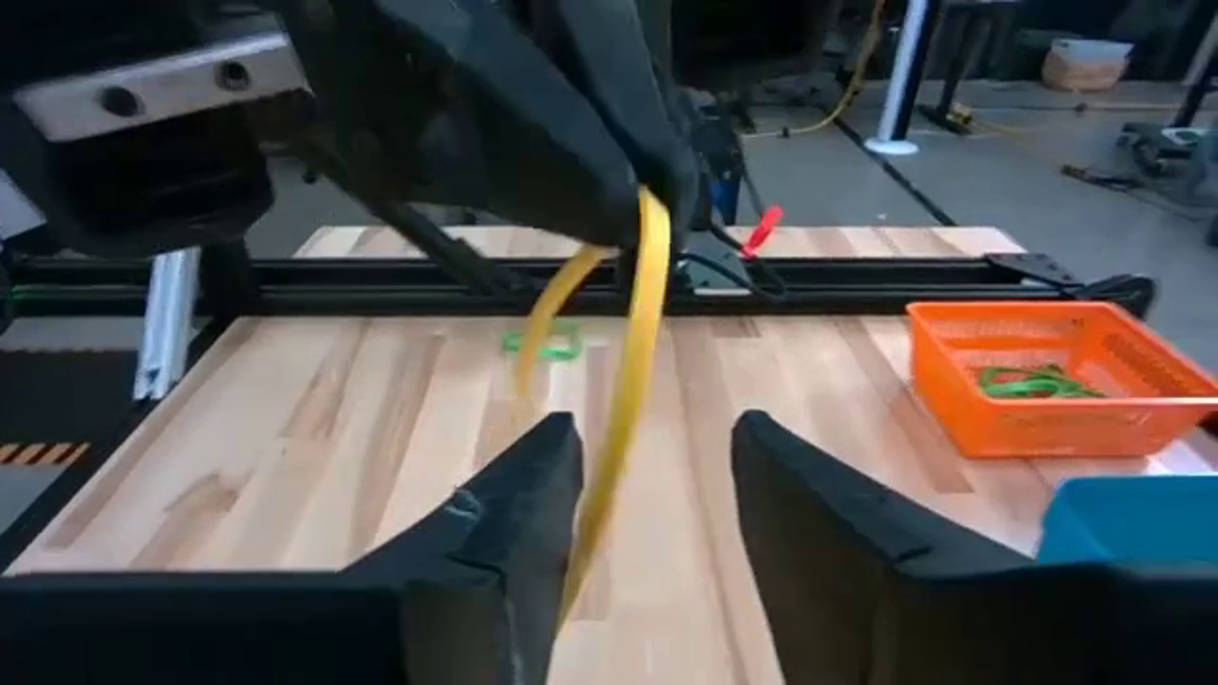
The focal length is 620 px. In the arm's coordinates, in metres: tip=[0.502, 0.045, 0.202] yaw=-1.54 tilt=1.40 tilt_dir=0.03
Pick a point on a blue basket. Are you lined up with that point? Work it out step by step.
Blue basket: pixel (1118, 516)
Spot straight below the gripper: (665, 441)
Error right in the image ≈ 0.243 m
Error up in the image ≈ 0.133 m (measured in the arm's xy plane; from this camera angle, the point appears below the landing spot)
Image right, in the arm's axes = (cos(yaw), sin(yaw)) = (cos(-1.54), sin(-1.54)) = (0.031, -1.000)
Image up, in the arm's axes = (-sin(yaw), cos(yaw)) = (1.000, 0.031)
Move = error right × image right + error up × image up = 0.243 × (0.031, -1.000) + 0.133 × (1.000, 0.031) = (0.141, -0.239) m
New position = tip + move = (0.502, 0.045) + (0.141, -0.239) = (0.643, -0.194) m
Length of the move = √(0.141² + (-0.239)²) = 0.277 m
Lined up (within 0.02 m)? 0.277 ≥ 0.02, so no
